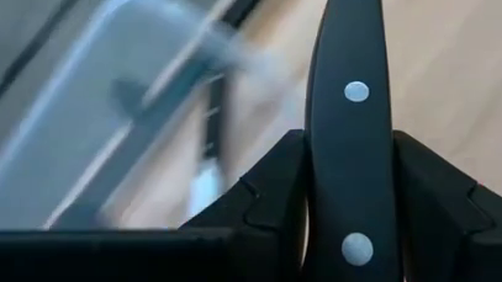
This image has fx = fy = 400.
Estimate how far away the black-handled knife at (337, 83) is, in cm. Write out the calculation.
Real size ≈ 1.9 cm
Opposite edges: (309, 84), (388, 83)
Size in pixels = √((388 - 309)² + (84 - 83)²) = 79 px
Depth = focal length × real size / size in pixels = 400 × 1.9 / 79 = 9.6 cm
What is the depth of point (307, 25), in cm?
42.3
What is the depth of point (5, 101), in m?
1.66
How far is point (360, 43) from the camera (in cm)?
10.5
